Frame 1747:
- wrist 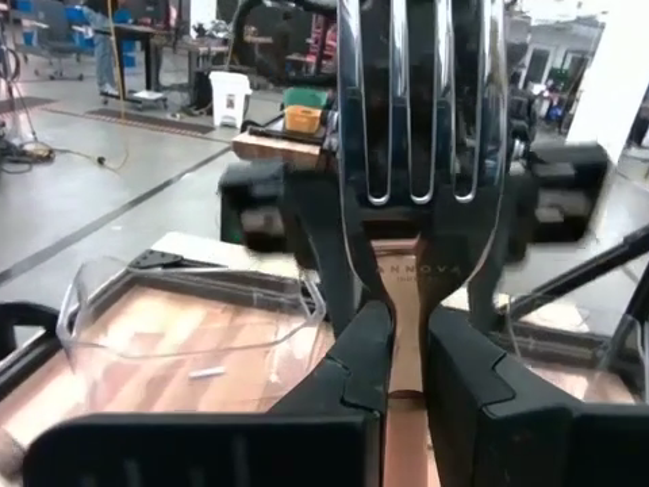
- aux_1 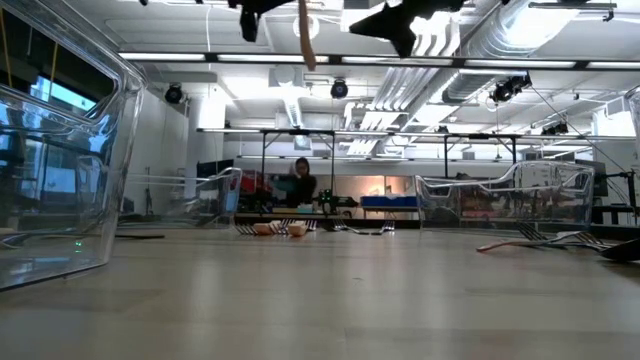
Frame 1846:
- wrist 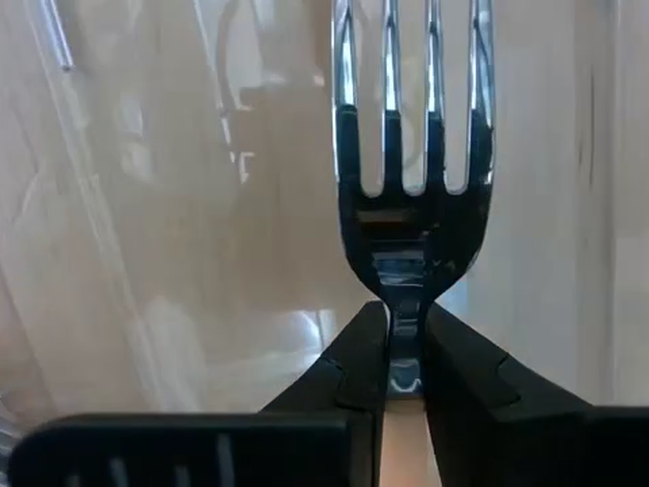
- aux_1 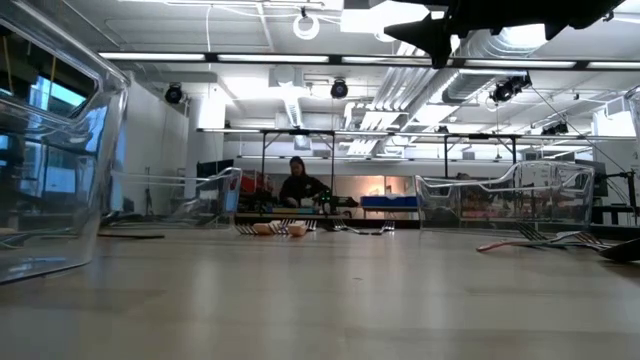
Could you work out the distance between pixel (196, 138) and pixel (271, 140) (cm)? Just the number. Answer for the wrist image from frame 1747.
368
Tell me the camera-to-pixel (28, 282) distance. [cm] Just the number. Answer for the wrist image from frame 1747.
225
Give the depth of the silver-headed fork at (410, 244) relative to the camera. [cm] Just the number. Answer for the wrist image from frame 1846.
9
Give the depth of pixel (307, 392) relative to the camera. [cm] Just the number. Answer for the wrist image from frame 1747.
6
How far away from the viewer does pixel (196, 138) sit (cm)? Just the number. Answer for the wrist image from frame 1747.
512
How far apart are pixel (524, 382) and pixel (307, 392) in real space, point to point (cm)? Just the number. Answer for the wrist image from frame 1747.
3
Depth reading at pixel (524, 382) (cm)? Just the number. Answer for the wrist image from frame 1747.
6
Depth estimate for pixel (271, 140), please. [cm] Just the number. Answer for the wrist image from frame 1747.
175
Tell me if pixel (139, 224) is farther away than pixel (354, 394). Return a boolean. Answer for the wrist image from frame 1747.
true
